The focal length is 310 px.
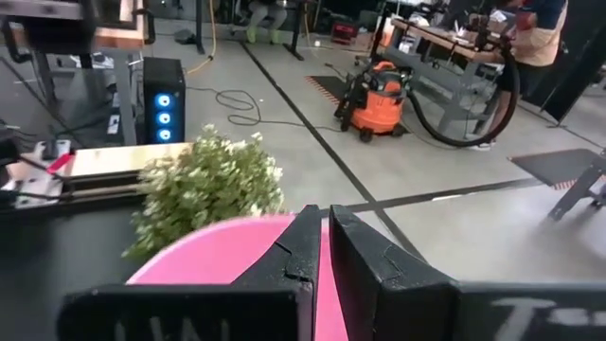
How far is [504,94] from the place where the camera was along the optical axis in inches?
111.45

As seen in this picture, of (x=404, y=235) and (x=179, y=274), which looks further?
(x=404, y=235)

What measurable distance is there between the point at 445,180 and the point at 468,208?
32.9 cm

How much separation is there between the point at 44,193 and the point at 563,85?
5074 mm

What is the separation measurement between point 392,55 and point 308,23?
2.080 meters

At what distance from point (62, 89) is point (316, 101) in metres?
2.185

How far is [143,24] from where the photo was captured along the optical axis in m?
1.546

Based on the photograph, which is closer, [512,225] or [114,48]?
[114,48]

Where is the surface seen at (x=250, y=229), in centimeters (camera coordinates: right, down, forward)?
(-3.1, 3.5, 19.3)

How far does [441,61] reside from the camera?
321.4cm

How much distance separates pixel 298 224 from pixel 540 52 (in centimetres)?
319.1

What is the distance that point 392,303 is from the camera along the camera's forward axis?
0.186ft

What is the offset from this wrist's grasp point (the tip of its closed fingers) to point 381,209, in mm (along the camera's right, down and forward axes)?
(512, 216, 1892)

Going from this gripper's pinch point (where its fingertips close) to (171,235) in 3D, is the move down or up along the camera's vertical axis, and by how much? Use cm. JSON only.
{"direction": "down", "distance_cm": 4.5}

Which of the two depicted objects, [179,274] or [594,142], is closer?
[179,274]

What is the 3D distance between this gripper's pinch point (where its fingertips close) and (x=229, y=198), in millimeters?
230

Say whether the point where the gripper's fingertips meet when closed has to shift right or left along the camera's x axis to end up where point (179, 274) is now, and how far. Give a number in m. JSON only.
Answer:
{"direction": "left", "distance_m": 0.079}

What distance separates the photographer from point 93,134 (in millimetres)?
1751

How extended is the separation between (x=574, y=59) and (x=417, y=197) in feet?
10.588

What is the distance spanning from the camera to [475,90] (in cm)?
304.6

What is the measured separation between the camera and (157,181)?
0.322 meters

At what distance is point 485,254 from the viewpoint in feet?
5.953

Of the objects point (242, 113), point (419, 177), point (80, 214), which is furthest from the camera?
point (242, 113)

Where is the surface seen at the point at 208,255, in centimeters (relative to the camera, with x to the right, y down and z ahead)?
(-5.5, 4.9, 18.5)

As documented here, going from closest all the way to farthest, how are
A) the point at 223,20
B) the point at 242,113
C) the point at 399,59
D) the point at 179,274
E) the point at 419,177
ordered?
the point at 179,274 → the point at 419,177 → the point at 242,113 → the point at 399,59 → the point at 223,20

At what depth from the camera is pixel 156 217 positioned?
316 mm

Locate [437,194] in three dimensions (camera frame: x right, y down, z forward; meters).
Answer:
(1.000, 0.153, 2.241)
